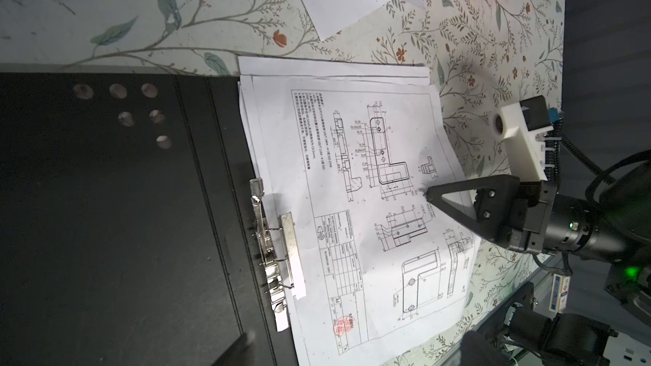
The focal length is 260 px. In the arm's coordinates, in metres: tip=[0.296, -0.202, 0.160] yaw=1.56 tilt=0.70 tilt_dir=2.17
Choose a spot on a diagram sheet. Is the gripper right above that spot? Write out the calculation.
Diagram sheet: pixel (351, 148)
Going straight down, the gripper lands at: (257, 253)
Gap right in the image ≈ 0.089 m
Gap up in the image ≈ 0.085 m
Image right, in the arm's axes = (cos(yaw), sin(yaw)) = (cos(1.56), sin(1.56)) = (0.011, 1.000)
Image up, in the arm's axes = (-sin(yaw), cos(yaw)) = (-1.000, 0.011)
Move = gap right × image right + gap up × image up = 0.089 × (0.011, 1.000) + 0.085 × (-1.000, 0.011) = (-0.084, 0.090) m
Target = tip + move = (0.296, -0.202) + (-0.084, 0.090) = (0.212, -0.112) m
Length of the move = √((-0.084)² + 0.090²) = 0.123 m
Lined up (within 0.02 m)? 0.123 ≥ 0.02, so no
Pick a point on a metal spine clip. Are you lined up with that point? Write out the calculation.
Metal spine clip: pixel (270, 262)
Going straight down, the gripper lands at: (257, 253)
Gap right in the image ≈ 0.009 m
Gap up in the image ≈ -0.009 m
Image right, in the arm's axes = (cos(yaw), sin(yaw)) = (cos(1.56), sin(1.56)) = (0.011, 1.000)
Image up, in the arm's axes = (-sin(yaw), cos(yaw)) = (-1.000, 0.011)
Move = gap right × image right + gap up × image up = 0.009 × (0.011, 1.000) + (-0.009) × (-1.000, 0.011) = (0.009, 0.009) m
Target = tip + move = (0.296, -0.202) + (0.009, 0.009) = (0.305, -0.193) m
Length of the move = √(0.009² + 0.009²) = 0.013 m
Lined up (within 0.02 m)? 0.013 < 0.02, so yes
